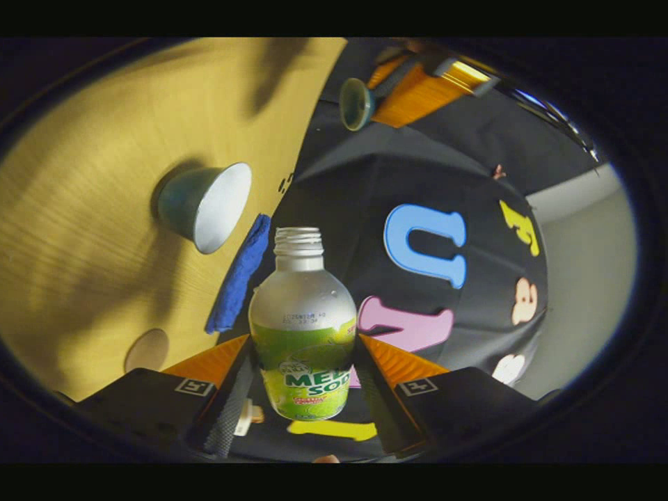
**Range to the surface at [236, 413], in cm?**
The surface at [236, 413] sits about 6.0 cm away.

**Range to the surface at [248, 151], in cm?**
The surface at [248, 151] sits about 24.3 cm away.

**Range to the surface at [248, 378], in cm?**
The surface at [248, 378] sits about 9.5 cm away.

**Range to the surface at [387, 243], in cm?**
The surface at [387, 243] sits about 61.8 cm away.

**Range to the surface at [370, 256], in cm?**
The surface at [370, 256] sits about 60.6 cm away.

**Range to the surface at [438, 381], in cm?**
The surface at [438, 381] sits about 6.7 cm away.

